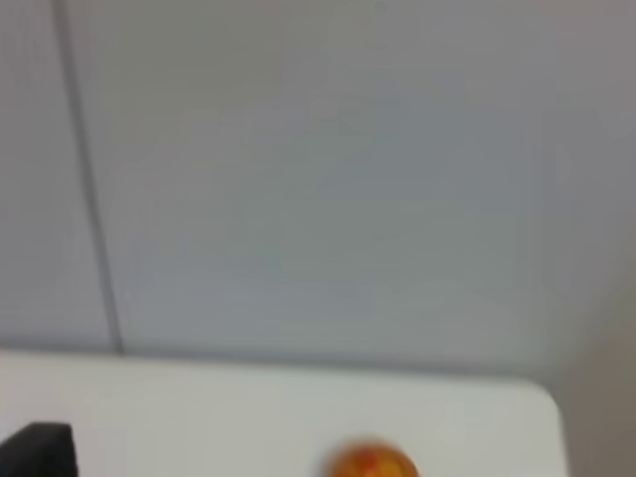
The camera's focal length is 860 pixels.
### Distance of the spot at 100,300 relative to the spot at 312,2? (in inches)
13.2 in

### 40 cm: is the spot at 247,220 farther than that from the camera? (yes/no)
yes

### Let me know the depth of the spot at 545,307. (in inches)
27.0 in

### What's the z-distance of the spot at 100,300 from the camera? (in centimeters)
71.0 cm

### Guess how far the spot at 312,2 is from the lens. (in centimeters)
48.7 cm

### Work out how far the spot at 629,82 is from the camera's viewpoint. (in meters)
0.514 m

